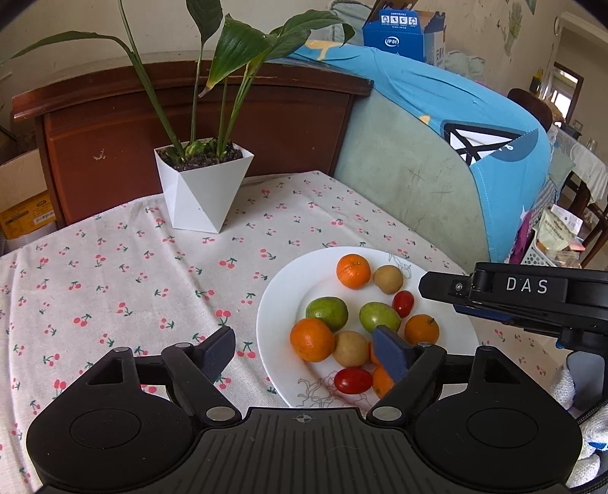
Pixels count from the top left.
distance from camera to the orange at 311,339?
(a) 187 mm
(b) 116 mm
(a) 187 mm
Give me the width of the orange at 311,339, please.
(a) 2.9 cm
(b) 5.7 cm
(a) 2.9 cm
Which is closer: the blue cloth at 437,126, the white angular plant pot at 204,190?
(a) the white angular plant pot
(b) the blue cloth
(a) the white angular plant pot
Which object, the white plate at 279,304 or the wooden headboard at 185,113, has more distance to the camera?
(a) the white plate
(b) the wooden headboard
(b) the wooden headboard
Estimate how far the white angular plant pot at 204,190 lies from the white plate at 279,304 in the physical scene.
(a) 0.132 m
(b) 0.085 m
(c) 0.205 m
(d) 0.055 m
(a) 0.132 m
